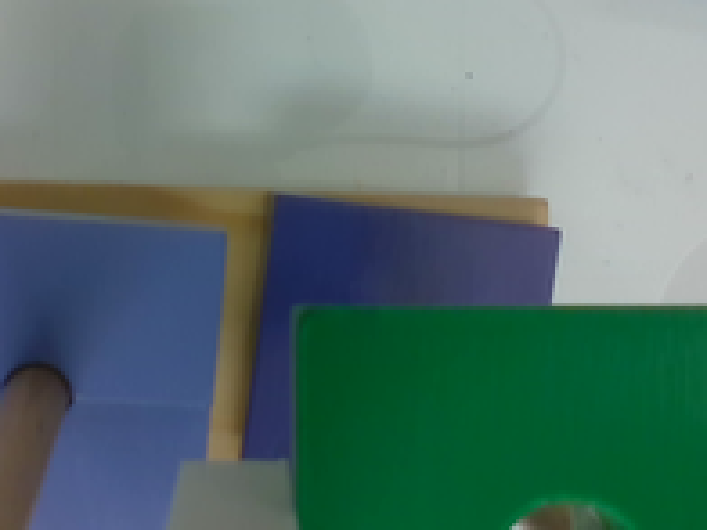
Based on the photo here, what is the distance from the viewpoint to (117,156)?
321mm

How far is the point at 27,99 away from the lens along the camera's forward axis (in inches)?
12.41

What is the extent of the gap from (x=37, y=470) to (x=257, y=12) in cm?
18.1

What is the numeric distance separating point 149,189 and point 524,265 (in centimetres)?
10.6

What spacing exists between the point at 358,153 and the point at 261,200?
3.9 centimetres

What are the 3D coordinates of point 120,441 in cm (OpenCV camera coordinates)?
(-5.2, 3.9, 24.6)

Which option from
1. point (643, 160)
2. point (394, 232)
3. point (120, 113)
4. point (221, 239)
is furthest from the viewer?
point (643, 160)

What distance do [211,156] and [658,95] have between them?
13.8cm

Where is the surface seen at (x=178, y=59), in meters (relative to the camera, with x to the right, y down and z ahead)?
(-0.052, -0.061, 0.321)

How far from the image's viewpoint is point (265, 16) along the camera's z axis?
0.324 meters

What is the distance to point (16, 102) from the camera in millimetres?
315

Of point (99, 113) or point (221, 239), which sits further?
point (99, 113)

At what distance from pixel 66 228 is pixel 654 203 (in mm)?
194

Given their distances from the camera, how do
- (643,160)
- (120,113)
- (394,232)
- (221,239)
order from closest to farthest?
(221,239) < (394,232) < (120,113) < (643,160)

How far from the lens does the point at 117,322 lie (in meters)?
0.237

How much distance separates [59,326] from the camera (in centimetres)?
23.4

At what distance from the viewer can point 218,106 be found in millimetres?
325

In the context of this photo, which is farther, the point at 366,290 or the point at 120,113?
the point at 120,113

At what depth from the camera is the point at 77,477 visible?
0.247m

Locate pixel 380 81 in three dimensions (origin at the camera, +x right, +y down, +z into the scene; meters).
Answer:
(0.008, -0.055, 0.332)

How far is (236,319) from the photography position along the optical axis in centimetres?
30.8

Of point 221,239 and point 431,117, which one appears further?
point 431,117

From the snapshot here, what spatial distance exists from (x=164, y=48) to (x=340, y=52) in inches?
2.08
